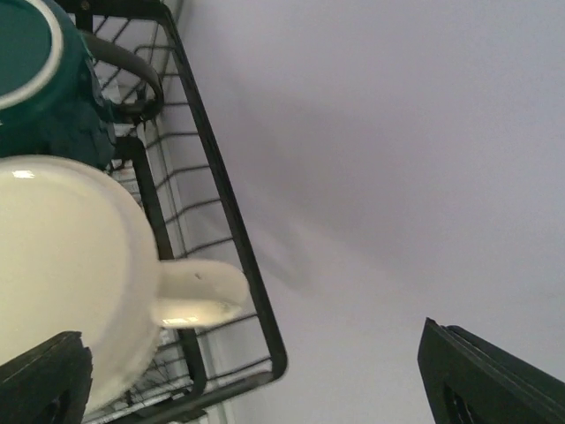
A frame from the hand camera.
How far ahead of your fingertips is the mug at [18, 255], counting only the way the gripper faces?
~0.049 m

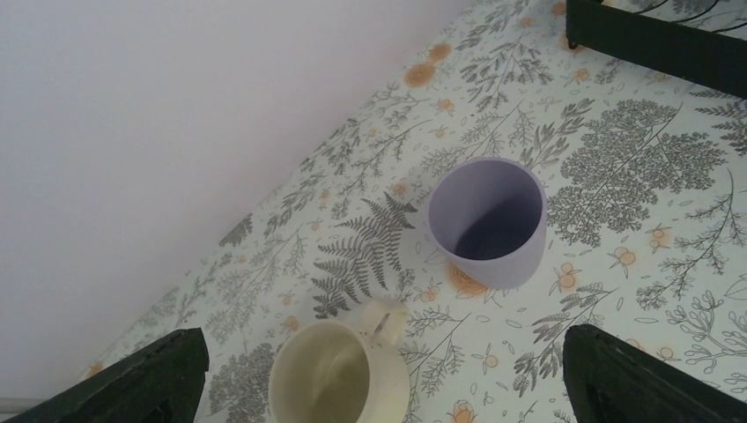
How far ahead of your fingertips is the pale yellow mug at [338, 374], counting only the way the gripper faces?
~0.180 m

